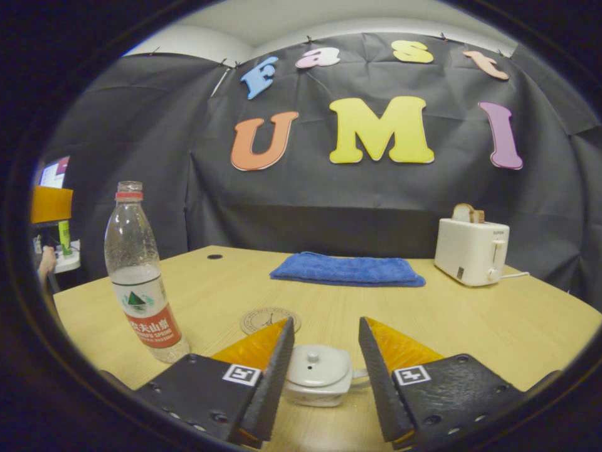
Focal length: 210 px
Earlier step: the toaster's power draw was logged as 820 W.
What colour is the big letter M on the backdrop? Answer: The big letter M is yellow.
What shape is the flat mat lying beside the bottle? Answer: Round
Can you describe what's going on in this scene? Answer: A gripper with two jaws reaches over a light wooden table towards a small white lidded pot. A plastic bottle, a flat mat, a folded cloth and a toaster holding bread are also on the table. Behind it hangs dark sheeting decorated with large colourful letters.
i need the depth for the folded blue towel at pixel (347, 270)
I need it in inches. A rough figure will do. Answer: 18
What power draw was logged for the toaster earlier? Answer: 820 W
